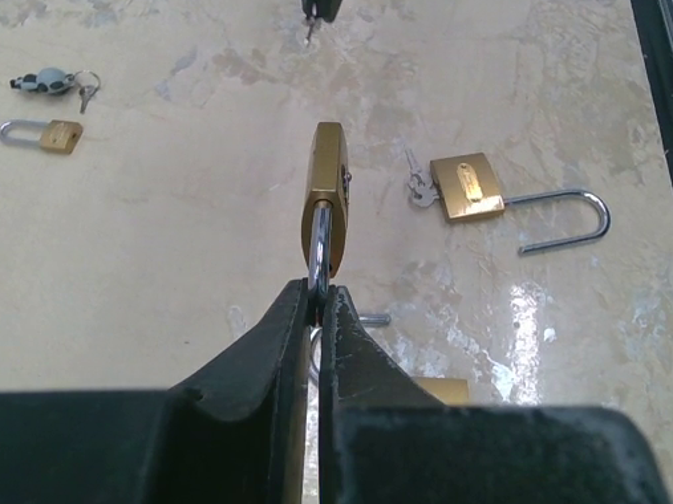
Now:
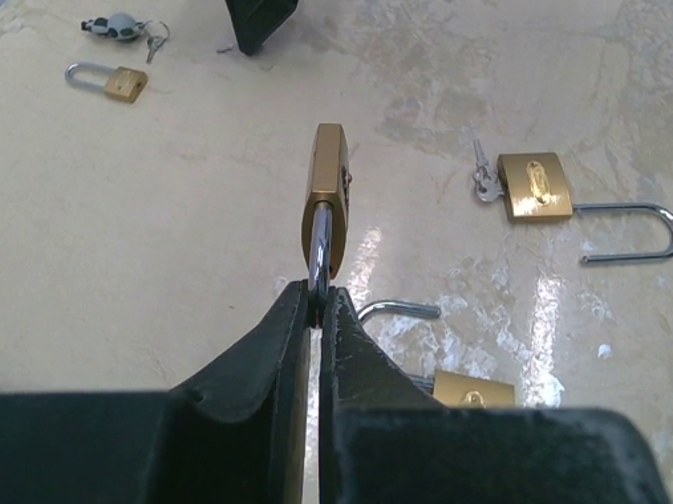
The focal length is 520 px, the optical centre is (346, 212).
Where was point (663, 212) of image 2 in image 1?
[588, 196]
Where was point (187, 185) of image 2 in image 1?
[132, 228]
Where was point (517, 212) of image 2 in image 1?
[453, 213]
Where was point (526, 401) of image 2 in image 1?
[480, 393]
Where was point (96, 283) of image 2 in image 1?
[48, 337]
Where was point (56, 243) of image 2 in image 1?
[3, 303]
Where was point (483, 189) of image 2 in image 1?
[419, 195]
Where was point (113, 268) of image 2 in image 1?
[64, 320]
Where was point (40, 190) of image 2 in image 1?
out of view
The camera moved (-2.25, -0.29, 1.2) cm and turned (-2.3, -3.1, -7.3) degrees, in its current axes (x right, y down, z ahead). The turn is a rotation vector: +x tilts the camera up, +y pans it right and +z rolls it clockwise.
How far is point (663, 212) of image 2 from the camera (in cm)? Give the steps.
Match in image 1: (588, 196)
Lens distortion: small
Without the rotation = (588, 196) rotated by (2.3, 3.1, 7.3) degrees = (625, 208)
Parallax in x = 625 - 663 = -38 px
Pixels from centre = 625 - 346 = 279 px
Depth = (focal length * move right - pixels from centre * move ahead) / parallax = (520 * (-2.25) - 279 * 1.2) / (-38) = (-1170 - 334.8) / (-38) = -1504.8 / (-38) = 39.6 cm
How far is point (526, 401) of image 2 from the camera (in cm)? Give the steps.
Match in image 1: (480, 393)
Lens distortion: small
Without the rotation = (480, 393) rotated by (2.3, 3.1, 7.3) degrees = (485, 390)
Parallax in x = 485 - 526 = -41 px
Pixels from centre = 485 - 346 = 139 px
Depth = (focal length * move right - pixels from centre * move ahead) / parallax = (520 * (-2.25) - 139 * 1.2) / (-41) = (-1170 - 166.8) / (-41) = -1336.8 / (-41) = 32.6 cm
